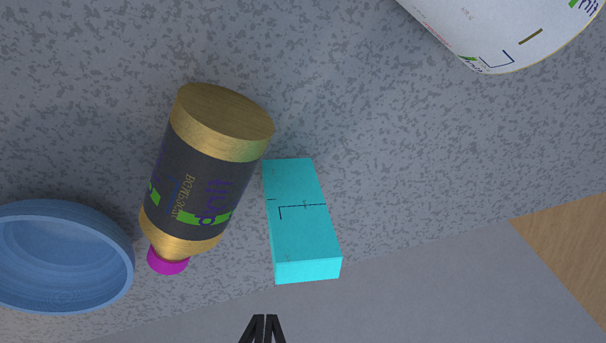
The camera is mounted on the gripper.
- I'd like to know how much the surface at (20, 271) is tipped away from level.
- 50°
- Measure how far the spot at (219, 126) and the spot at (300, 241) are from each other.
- 0.08 m
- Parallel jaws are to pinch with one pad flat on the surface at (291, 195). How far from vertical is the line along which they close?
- 90°
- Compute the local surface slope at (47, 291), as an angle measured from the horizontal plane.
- 67°
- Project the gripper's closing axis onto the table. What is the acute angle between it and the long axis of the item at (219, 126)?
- 65°
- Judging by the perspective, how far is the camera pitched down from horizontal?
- 51°
